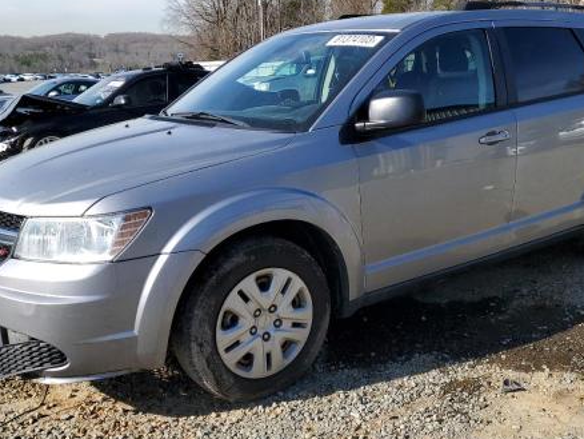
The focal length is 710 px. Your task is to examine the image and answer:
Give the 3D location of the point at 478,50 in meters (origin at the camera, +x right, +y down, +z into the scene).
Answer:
(1.09, -0.99, 4.10)

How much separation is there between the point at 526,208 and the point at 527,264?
1078mm

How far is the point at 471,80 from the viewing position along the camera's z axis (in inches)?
159

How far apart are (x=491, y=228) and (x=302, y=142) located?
1407 millimetres

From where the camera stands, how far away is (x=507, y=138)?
405cm

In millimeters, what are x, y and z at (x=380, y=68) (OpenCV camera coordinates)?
(462, -784, 3655)

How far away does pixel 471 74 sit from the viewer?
4.05 metres

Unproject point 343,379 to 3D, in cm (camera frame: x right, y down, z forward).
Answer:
(26, 80, 353)

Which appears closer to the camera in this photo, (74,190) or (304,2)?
(74,190)

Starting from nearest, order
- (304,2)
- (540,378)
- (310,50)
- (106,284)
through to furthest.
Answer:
(106,284) → (540,378) → (310,50) → (304,2)

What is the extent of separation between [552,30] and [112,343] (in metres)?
3.42

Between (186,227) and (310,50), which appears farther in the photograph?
(310,50)

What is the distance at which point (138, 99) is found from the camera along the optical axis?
1046cm

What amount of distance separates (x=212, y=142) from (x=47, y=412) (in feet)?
4.91

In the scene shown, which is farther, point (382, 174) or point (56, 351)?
point (382, 174)

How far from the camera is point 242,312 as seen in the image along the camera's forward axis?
318cm

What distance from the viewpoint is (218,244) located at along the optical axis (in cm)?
308

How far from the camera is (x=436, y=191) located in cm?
376

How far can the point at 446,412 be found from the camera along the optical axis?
10.4ft

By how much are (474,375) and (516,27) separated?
7.20 feet

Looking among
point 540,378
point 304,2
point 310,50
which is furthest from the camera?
point 304,2

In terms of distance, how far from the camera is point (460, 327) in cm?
412

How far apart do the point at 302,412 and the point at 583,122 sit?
2.71 m
